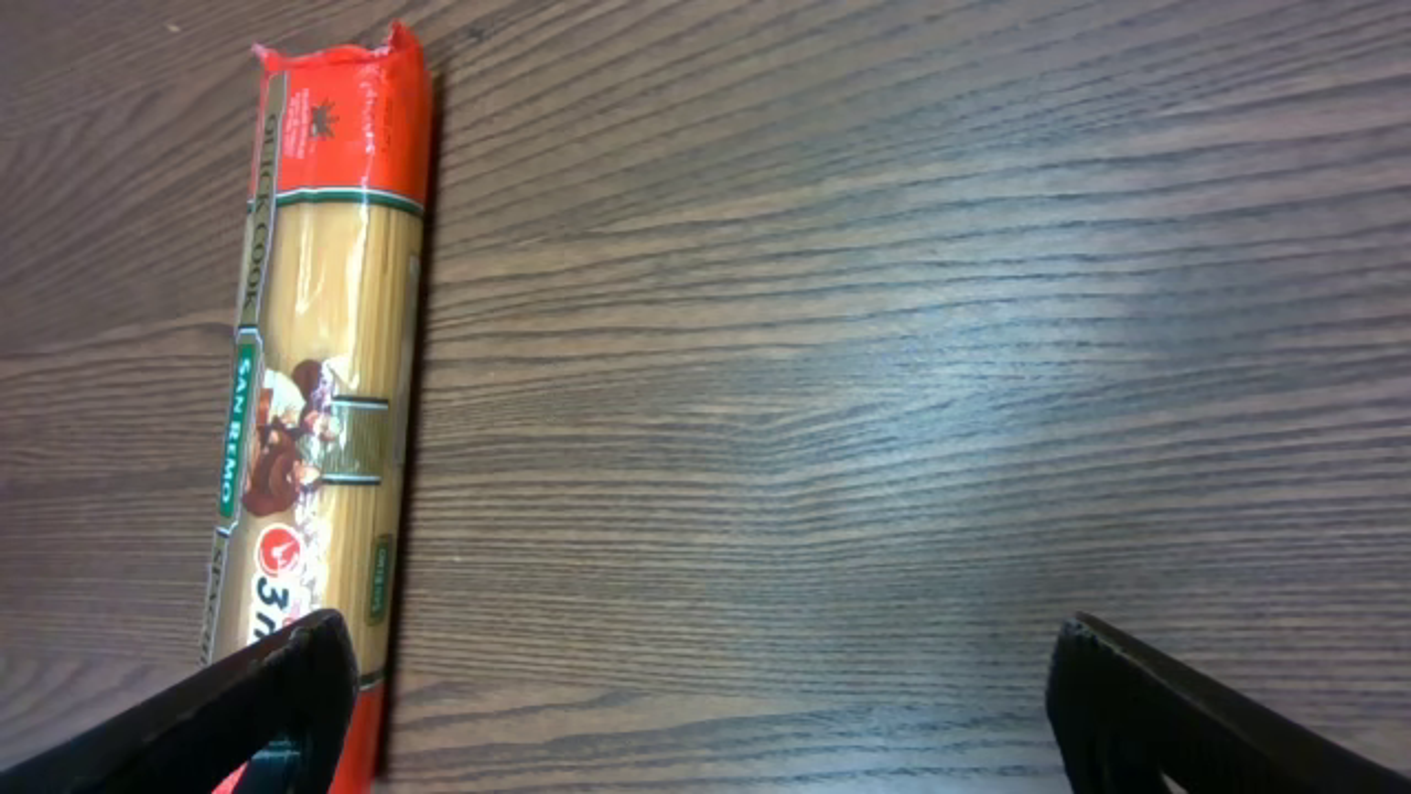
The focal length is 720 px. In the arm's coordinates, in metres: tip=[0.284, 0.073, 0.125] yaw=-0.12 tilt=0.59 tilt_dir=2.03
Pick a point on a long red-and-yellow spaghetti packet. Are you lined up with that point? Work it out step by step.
Long red-and-yellow spaghetti packet: at (331, 265)
Where the gripper would land: (850, 531)
Offset right in the image ≈ -0.182 m
Offset up in the image ≈ 0.090 m
Image right, in the arm's axes = (cos(yaw), sin(yaw)) = (cos(-0.12), sin(-0.12)) = (0.993, -0.120)
Image up, in the arm's axes = (-sin(yaw), cos(yaw)) = (0.120, 0.993)
Move = offset right * image right + offset up * image up = -0.182 * (0.993, -0.120) + 0.090 * (0.120, 0.993) = (-0.170, 0.111) m
Target = tip + move = (0.284, 0.073) + (-0.170, 0.111) = (0.114, 0.184) m
Distance to move = sqrt((-0.170)^2 + 0.111^2) = 0.203 m
Lined up (within 0.02 m)? 0.203 >= 0.02, so no
